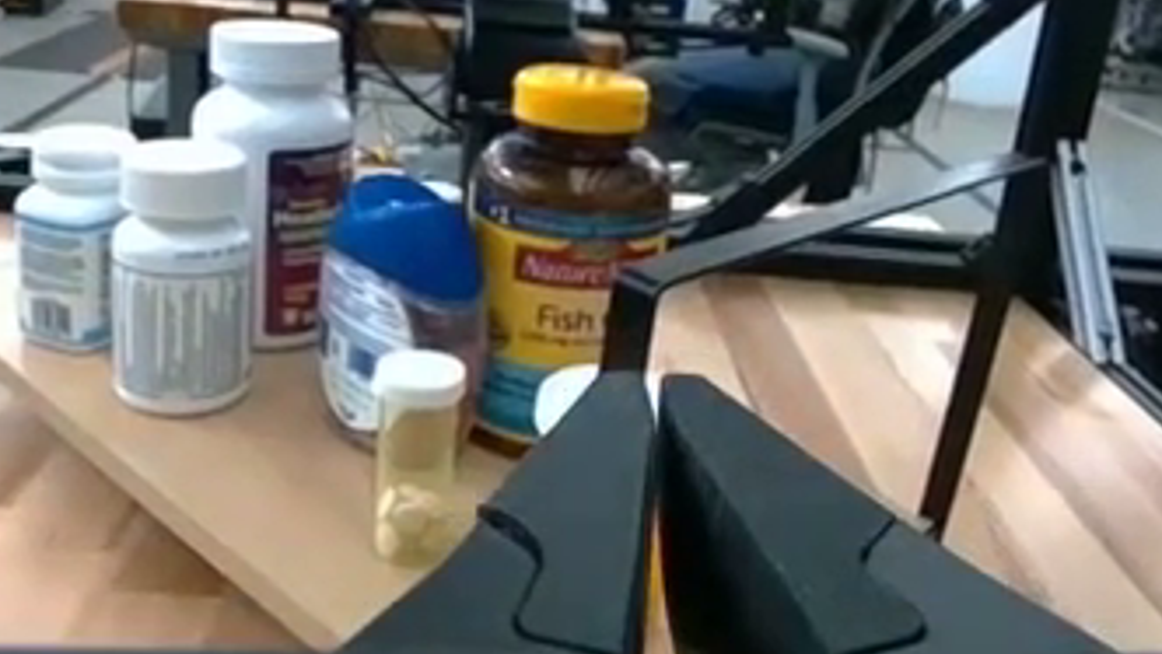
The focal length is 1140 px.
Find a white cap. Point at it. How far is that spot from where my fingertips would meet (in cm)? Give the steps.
Where the fingertips would meet: pixel (673, 430), depth ≈ 11.0 cm
White cap: pixel (183, 173), depth ≈ 40.0 cm
Ahead = object depth - fingertip depth = 40.0 - 11.0 = 29.0 cm
Right of the fingertips ≈ -14.6 cm
Down from the fingertips ≈ -4.0 cm
Distance = sqrt(ahead^2 + right^2 + down^2) = sqrt(29.0^2 + (-14.6)^2 + (-4.0)^2) = 32.7 cm
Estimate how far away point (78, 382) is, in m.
0.437
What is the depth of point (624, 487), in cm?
7.9
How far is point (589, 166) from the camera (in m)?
0.399
